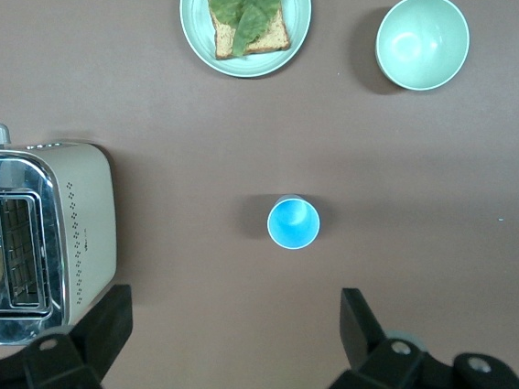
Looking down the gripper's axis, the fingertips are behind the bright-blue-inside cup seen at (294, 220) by 42.9 cm.
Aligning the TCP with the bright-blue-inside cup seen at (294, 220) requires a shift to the right.
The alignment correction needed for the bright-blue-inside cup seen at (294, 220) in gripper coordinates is 6.8 cm right and 5.4 cm down.
